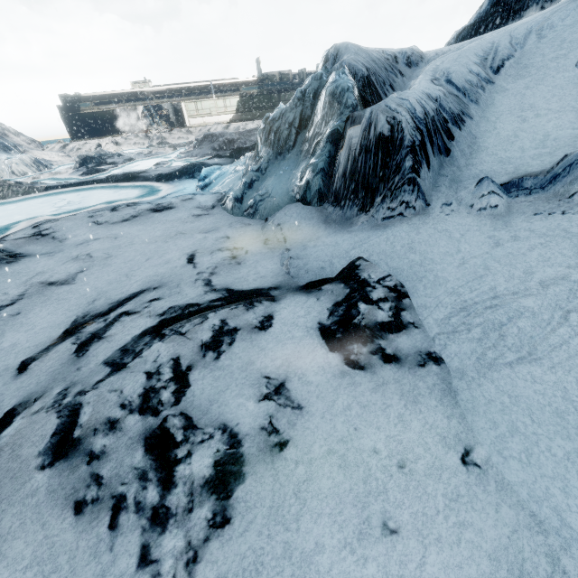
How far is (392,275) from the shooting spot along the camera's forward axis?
566 centimetres

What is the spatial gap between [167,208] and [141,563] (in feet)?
39.0

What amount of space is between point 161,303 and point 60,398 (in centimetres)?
235

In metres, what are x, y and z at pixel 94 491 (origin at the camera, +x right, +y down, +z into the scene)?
(-2.18, 2.28, 3.24)

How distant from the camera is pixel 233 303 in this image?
5664mm

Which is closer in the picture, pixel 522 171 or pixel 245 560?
pixel 245 560

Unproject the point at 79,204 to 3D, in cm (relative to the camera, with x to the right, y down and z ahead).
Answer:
(-1173, -472, 1614)

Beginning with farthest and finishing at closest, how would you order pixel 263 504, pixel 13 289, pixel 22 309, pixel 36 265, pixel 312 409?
1. pixel 36 265
2. pixel 13 289
3. pixel 22 309
4. pixel 312 409
5. pixel 263 504

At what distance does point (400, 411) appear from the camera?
3742 mm

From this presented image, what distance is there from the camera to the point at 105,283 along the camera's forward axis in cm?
768

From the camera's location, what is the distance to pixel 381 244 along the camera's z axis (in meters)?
6.39

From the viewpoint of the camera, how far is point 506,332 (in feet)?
13.5

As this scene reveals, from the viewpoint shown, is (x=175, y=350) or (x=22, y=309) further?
(x=22, y=309)

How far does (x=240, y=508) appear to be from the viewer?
119 inches

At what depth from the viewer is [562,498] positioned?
2.77 m

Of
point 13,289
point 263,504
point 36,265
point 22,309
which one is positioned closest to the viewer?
point 263,504

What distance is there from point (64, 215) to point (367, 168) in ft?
47.4

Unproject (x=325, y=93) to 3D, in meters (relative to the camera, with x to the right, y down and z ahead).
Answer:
(1.19, -6.35, 9.39)

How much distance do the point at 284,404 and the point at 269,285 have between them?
123 inches

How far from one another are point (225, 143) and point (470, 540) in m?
27.0

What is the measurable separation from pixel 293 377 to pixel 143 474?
2.14m

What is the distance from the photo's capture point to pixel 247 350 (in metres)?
4.66
